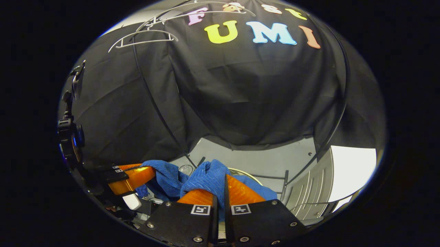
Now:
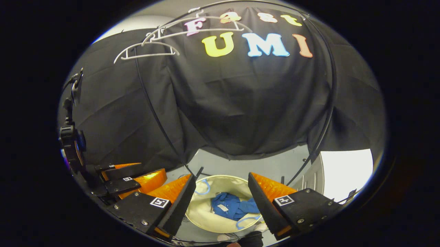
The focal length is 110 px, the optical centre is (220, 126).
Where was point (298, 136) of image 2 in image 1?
[305, 128]
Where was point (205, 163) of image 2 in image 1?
[207, 153]
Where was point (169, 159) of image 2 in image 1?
[170, 148]
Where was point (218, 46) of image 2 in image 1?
[222, 33]
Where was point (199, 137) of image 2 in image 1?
[201, 125]
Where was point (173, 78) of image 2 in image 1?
[174, 65]
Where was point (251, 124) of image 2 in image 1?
[256, 112]
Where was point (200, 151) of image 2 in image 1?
[202, 140]
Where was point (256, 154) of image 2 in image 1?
[260, 145]
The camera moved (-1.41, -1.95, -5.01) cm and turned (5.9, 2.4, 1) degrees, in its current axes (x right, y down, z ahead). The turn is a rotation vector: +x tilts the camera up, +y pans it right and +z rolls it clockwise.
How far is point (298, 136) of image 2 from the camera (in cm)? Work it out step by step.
Match in image 1: (305, 128)
Lens distortion: too large to triangulate
Depth ≈ 98.8 cm
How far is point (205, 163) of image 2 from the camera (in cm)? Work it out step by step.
Match in image 1: (207, 153)
Lens distortion: too large to triangulate
Depth ≈ 123.8 cm
